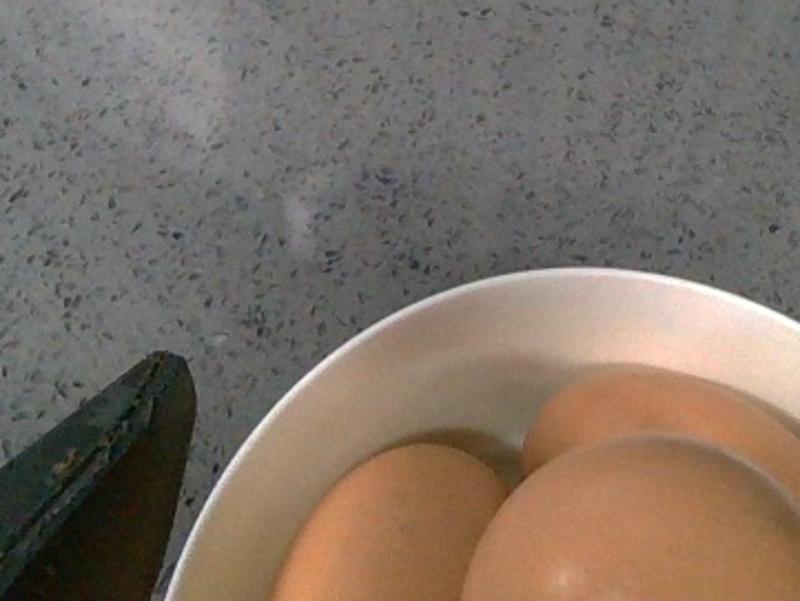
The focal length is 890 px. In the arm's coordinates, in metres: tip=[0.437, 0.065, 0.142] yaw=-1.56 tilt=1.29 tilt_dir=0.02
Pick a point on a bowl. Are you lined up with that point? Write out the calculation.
Bowl: pixel (464, 367)
Where the gripper would land, going straight down: (520, 487)
Gap right in the image ≈ -0.008 m
Gap up in the image ≈ 0.021 m
Image right, in the arm's axes = (cos(yaw), sin(yaw)) = (cos(-1.56), sin(-1.56)) = (0.011, -1.000)
Image up, in the arm's axes = (-sin(yaw), cos(yaw)) = (1.000, 0.011)
Move = gap right × image right + gap up × image up = -0.008 × (0.011, -1.000) + 0.021 × (1.000, 0.011) = (0.021, 0.008) m
New position = tip + move = (0.437, 0.065) + (0.021, 0.008) = (0.458, 0.073) m
Length of the move = √(0.021² + 0.008²) = 0.022 m
Lined up (within 0.02 m)? 0.022 ≥ 0.02, so no
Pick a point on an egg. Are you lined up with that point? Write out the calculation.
Egg: pixel (645, 568)
Where the gripper would land, going straight down: (520, 487)
Gap right in the image ≈ 0.015 m
Gap up in the image ≈ -0.014 m
Image right, in the arm's axes = (cos(yaw), sin(yaw)) = (cos(-1.56), sin(-1.56)) = (0.011, -1.000)
Image up, in the arm's axes = (-sin(yaw), cos(yaw)) = (1.000, 0.011)
Move = gap right × image right + gap up × image up = 0.015 × (0.011, -1.000) + (-0.014) × (1.000, 0.011) = (-0.014, -0.015) m
New position = tip + move = (0.437, 0.065) + (-0.014, -0.015) = (0.423, 0.050) m
Length of the move = √((-0.014)² + (-0.015)²) = 0.021 m
Lined up (within 0.02 m)? 0.021 ≥ 0.02, so no
